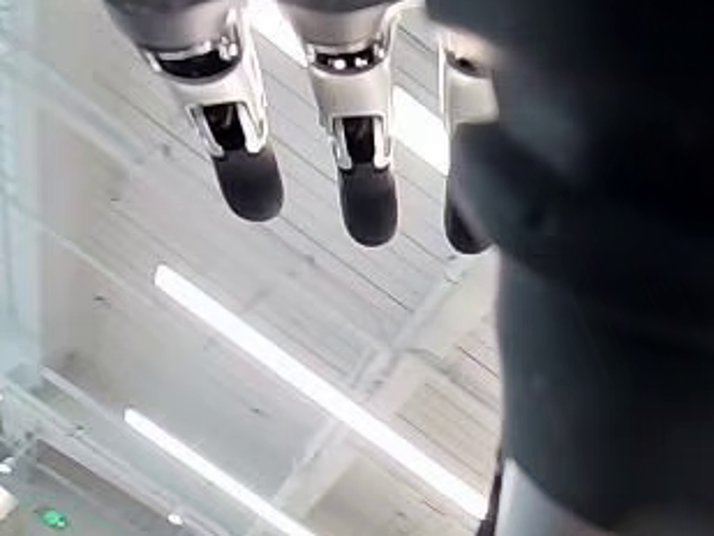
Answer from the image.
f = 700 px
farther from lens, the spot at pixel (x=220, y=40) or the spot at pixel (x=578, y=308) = spot at pixel (x=220, y=40)
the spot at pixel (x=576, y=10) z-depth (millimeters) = 63
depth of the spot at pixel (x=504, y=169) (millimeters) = 61
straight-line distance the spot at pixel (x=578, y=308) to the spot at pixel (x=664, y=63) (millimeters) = 21
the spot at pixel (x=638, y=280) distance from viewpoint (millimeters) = 58
